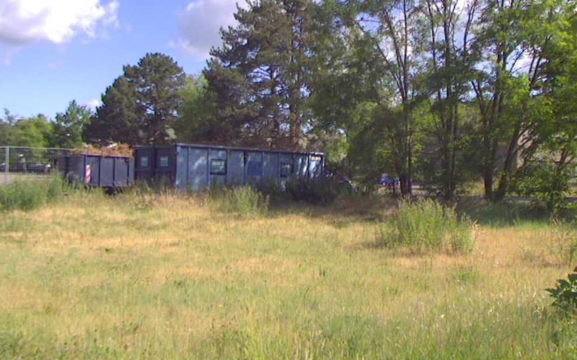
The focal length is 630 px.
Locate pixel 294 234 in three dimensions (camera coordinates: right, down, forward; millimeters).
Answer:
(129, 1076, 12877)

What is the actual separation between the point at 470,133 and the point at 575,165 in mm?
4919

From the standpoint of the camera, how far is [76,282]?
7.29m

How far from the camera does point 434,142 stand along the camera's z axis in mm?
20904

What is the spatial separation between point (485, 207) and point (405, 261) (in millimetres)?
8165

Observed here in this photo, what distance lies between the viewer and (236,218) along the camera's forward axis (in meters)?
15.0

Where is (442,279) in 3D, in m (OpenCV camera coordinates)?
(1.96, 1.21, 7.93)

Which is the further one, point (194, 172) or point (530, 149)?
point (194, 172)

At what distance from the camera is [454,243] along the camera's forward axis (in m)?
10.7

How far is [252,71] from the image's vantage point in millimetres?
58788

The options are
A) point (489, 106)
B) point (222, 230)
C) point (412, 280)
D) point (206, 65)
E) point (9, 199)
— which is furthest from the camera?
point (206, 65)

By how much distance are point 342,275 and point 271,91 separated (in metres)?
55.7

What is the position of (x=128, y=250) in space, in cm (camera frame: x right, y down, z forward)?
(-268, 114, 1052)

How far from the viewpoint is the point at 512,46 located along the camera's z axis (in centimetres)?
1669

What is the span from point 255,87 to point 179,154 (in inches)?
1807

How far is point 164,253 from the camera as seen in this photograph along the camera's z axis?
990 centimetres

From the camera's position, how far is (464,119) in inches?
892

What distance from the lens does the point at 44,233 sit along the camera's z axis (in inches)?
471

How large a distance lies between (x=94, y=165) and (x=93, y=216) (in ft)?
37.0

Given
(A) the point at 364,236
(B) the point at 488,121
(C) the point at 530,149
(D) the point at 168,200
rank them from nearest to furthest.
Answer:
1. (A) the point at 364,236
2. (D) the point at 168,200
3. (C) the point at 530,149
4. (B) the point at 488,121

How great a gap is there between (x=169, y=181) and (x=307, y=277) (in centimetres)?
1022

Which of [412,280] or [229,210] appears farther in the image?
[229,210]

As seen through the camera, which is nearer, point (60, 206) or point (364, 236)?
point (364, 236)
